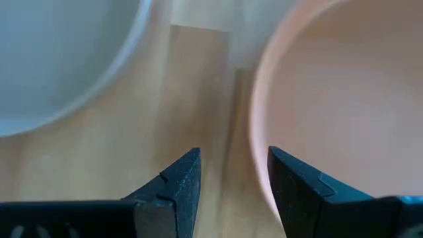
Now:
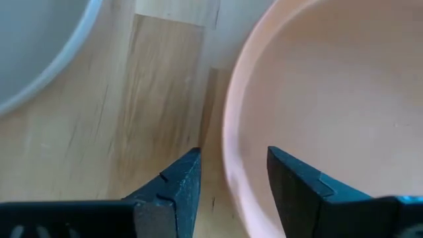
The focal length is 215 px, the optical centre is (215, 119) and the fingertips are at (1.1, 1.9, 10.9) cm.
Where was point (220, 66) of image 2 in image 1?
[244, 67]
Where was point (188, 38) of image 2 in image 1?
[215, 43]
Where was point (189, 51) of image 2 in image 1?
[217, 54]
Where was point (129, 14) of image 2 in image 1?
[166, 26]
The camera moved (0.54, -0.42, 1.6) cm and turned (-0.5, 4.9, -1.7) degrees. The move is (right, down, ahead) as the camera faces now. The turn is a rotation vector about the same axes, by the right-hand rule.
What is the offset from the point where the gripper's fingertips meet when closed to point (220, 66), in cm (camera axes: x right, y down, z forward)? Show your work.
Match in image 1: (244, 67)
Lens distortion: small
With the camera's turn undone = (244, 67) rotated by (0.5, -4.9, 1.7) degrees = (227, 66)
Shift in x = 227 - 220 = 7 px, too small to triangulate
Depth by eye ≈ 11.9 cm
Right of the camera = (x - centre x) * depth / focal length = (220 - 215) * 11.9 / 215 = 0.3 cm
Down from the camera = (y - centre y) * depth / focal length = (66 - 119) * 11.9 / 215 = -2.9 cm
From the fingertips = (right, down, depth) - fingertips = (0.3, -2.9, 11.9) - (1.1, 1.9, 10.9) = (-0.8, -4.8, 1.0) cm
Between the fingers? no
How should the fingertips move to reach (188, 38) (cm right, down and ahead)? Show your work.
Match in image 1: (215, 43)
Lens distortion: small, but the shift is too small to rely on once the turn is undone
Depth by eye ≈ 11.7 cm
Right of the camera = (x - centre x) * depth / focal length = (188 - 215) * 11.7 / 215 = -1.5 cm
Down from the camera = (y - centre y) * depth / focal length = (38 - 119) * 11.7 / 215 = -4.4 cm
From the fingertips = (right, down, depth) - fingertips = (-1.5, -4.4, 11.7) - (1.1, 1.9, 10.9) = (-2.6, -6.3, 0.8) cm
Between the fingers? no
